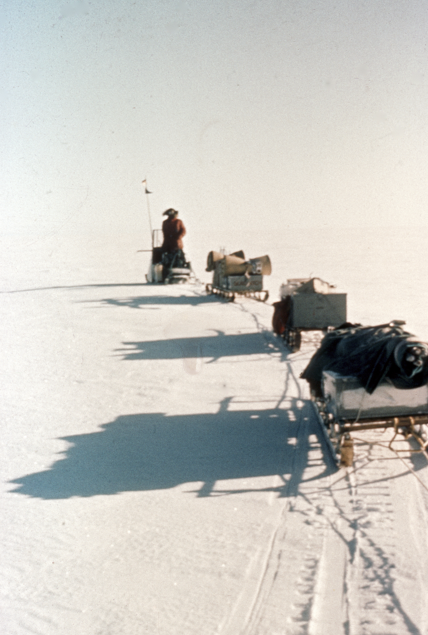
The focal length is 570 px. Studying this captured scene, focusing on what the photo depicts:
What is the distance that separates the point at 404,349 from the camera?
21.5 feet

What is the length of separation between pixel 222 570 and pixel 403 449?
3.45m

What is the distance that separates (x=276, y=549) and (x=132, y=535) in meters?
1.45

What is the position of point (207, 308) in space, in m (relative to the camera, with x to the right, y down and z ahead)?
(-0.21, -0.31, 19.24)

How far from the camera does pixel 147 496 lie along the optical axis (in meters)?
6.62

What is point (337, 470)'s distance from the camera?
7.06 m

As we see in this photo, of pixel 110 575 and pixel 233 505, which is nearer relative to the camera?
pixel 110 575

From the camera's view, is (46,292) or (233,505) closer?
(233,505)

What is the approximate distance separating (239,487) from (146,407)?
3212mm

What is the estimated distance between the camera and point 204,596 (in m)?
4.88

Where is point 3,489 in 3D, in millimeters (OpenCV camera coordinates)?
(-2525, 2063, 6917)

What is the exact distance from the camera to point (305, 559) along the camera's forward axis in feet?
17.5

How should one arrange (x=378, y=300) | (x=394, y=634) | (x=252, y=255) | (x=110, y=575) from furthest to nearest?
(x=252, y=255) > (x=378, y=300) > (x=110, y=575) > (x=394, y=634)

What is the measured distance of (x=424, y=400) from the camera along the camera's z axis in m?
7.03

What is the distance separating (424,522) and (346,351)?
2.34 meters

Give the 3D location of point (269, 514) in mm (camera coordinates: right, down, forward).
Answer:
(598, 2103, 6145)

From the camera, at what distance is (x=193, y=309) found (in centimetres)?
1902

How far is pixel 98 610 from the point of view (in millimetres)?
4755

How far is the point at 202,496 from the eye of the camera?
21.6 ft

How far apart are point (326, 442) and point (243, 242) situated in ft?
188

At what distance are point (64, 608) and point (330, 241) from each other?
2269 inches

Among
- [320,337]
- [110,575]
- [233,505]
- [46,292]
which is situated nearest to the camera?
[110,575]

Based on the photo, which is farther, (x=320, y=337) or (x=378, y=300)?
(x=378, y=300)
